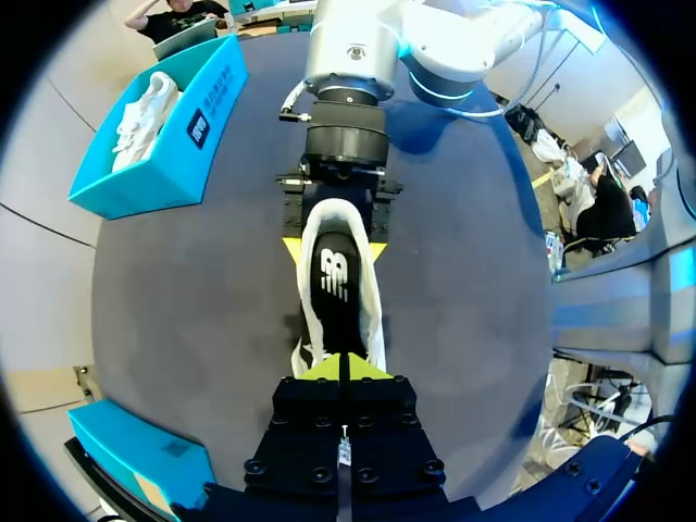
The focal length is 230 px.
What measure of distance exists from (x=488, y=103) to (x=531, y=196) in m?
0.282

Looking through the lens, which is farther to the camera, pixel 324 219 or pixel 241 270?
pixel 241 270

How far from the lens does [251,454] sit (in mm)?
247

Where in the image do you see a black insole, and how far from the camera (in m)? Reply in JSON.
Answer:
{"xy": [337, 256], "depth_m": 0.262}

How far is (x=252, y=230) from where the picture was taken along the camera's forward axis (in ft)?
1.014

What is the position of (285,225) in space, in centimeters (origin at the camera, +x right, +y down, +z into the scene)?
(-6.5, -4.4, 23.9)

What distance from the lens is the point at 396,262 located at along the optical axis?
311 millimetres

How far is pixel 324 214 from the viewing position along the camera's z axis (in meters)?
0.207

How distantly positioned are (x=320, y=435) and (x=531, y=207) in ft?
1.686

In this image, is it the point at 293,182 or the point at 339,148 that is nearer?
the point at 339,148

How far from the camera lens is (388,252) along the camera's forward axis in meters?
0.313

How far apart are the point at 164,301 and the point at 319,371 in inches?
13.13

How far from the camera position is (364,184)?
0.225 m

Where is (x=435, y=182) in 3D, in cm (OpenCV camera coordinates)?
(14.6, -13.7, 33.8)

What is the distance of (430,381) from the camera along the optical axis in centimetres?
28.4

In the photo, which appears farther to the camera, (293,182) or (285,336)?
(285,336)

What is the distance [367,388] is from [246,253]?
27.4 centimetres

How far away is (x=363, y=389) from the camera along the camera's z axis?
0.080 meters
